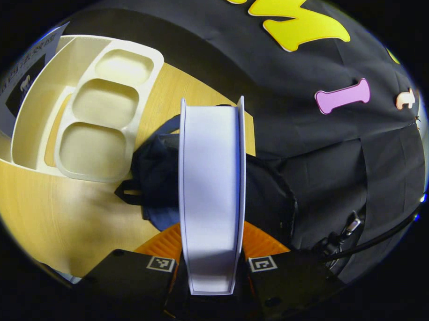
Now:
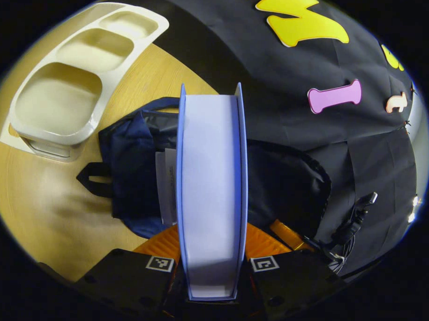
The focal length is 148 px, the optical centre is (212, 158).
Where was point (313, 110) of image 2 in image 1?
[323, 111]
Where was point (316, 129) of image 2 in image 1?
[329, 127]
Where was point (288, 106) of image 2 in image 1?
[297, 109]
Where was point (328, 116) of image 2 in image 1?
[340, 115]
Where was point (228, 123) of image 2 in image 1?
moved
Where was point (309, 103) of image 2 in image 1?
[318, 105]
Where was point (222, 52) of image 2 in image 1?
[223, 62]
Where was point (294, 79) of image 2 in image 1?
[300, 83]
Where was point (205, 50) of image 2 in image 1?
[206, 62]
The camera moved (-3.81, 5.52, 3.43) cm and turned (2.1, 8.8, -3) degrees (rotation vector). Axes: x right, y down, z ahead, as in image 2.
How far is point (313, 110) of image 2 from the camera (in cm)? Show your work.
Same point in image 1: (323, 111)
Lens distortion: too large to triangulate
Depth by eye ≈ 51.8 cm
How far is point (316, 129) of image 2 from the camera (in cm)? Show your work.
Same point in image 1: (329, 127)
Lens distortion: too large to triangulate
Depth by eye ≈ 63.9 cm
